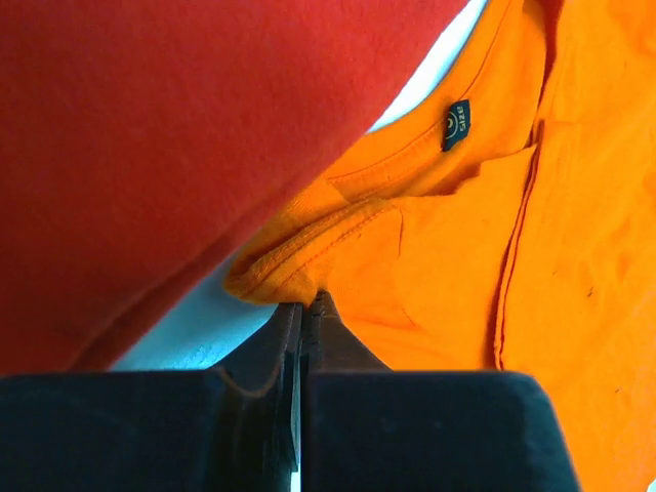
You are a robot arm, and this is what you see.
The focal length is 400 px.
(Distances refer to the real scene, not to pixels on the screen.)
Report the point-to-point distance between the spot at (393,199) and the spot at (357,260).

Roughly 29 millimeters

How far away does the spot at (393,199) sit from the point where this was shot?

Roughly 164 millimeters

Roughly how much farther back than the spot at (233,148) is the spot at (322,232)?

Roughly 21 millimeters

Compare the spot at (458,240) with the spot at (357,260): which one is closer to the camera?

The spot at (357,260)

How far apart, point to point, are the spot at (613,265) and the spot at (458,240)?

Roughly 195 millimeters

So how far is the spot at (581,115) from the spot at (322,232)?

Roughly 193 millimeters

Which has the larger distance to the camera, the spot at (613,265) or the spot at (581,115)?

The spot at (613,265)

